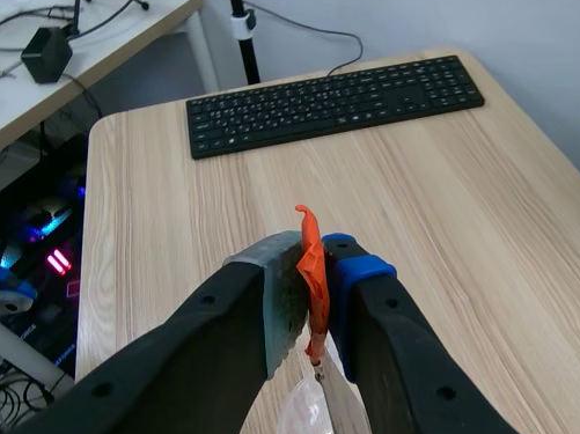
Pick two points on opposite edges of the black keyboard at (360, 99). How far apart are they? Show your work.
True size ~ 41.7 cm
Edges: (189, 130), (471, 79)
Size in the image = sqrt((471 - 189)**2 + (130 - 79)**2) = 287 px
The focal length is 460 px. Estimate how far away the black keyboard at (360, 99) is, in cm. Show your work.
Distance = focal length * true size / size in the image = 460 * 41.7 / 287 = 66.8 cm
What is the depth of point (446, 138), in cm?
62.2
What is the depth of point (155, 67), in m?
1.05
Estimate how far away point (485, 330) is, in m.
0.44
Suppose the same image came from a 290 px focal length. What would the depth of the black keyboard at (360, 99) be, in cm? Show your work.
Distance = focal length * true size / size in the image = 290 * 41.7 / 287 = 42.1 cm
